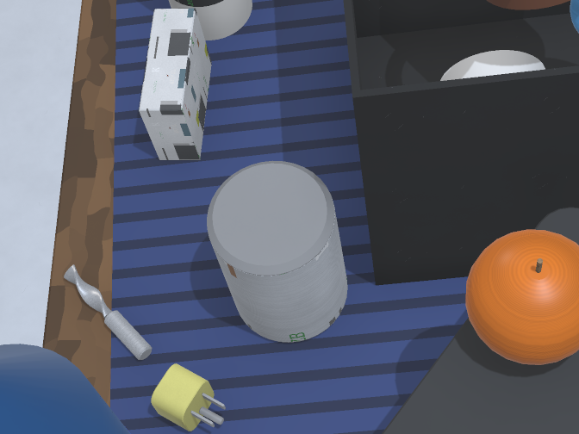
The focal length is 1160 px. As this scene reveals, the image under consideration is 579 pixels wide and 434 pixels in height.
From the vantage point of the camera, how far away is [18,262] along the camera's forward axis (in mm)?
1600

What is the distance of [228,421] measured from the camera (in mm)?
721

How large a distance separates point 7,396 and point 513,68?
0.417 m

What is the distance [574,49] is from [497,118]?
261 mm

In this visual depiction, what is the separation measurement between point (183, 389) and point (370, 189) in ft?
0.562

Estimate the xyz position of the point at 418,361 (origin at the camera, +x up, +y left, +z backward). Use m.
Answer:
(-0.090, -0.080, -0.725)

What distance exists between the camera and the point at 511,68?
0.734 meters

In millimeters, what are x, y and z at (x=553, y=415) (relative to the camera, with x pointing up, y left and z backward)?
(-95, -127, -559)

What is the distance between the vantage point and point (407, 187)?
0.639m

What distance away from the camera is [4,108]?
67.93 inches

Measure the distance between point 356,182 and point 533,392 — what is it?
0.850ft

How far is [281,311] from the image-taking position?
0.692 metres

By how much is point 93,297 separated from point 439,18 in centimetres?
31.3

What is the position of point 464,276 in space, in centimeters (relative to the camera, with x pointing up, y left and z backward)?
(-3.9, -11.3, -74.7)

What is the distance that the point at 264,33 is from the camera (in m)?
0.857

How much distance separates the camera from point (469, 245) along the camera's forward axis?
70.8 centimetres

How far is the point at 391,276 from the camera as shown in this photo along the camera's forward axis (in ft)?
2.433

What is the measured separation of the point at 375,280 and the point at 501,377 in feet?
0.606
